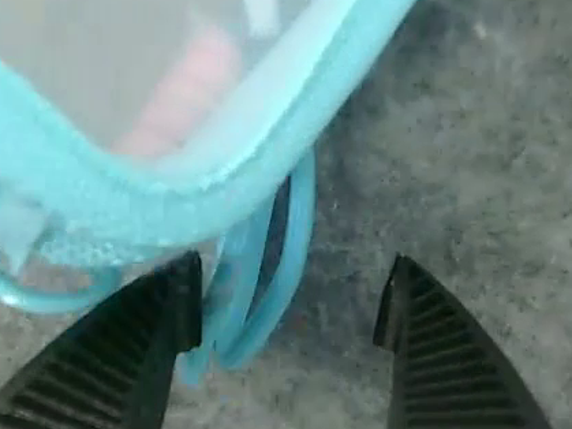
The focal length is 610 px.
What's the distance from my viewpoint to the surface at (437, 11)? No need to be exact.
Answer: 0.15 m.
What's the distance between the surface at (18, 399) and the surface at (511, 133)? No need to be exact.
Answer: 0.13 m.
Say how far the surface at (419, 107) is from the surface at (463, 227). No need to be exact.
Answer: 0.03 m.
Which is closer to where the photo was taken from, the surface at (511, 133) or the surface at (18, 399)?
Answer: The surface at (18, 399).
